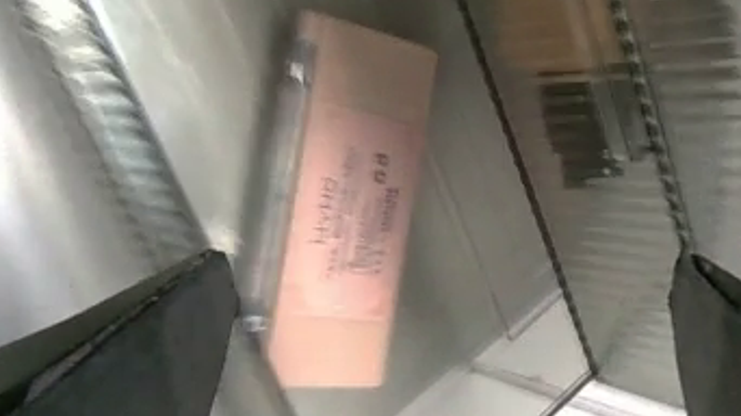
Quick one: is the flat pink palette at (x=345, y=215) under 9 cm wide? Yes.
What is the maximum extent of the flat pink palette at (x=345, y=215) in centimeters? Roughly is fine. Tell me briefly. Around 11 cm, longest side.
